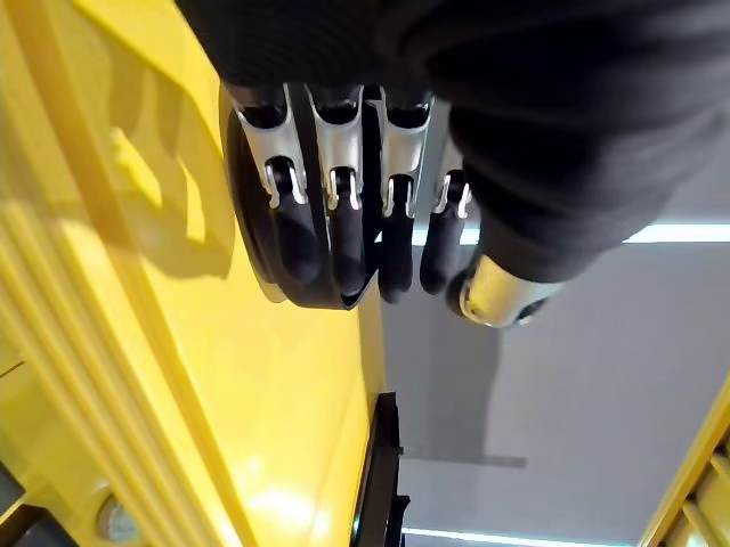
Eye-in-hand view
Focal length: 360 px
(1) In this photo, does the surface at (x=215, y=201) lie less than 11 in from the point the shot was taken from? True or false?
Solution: True
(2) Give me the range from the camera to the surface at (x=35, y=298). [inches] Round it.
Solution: About 4 in from the camera.
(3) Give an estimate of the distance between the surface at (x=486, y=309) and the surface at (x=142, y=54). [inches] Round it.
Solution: approx 6 in
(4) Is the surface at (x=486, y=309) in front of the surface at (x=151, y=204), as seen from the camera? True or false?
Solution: True
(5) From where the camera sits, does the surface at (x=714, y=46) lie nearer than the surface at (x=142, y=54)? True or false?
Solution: True
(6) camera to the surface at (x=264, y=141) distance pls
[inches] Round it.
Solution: About 4 in from the camera.
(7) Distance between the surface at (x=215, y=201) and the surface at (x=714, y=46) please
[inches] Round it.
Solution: Best guess: 6 in.
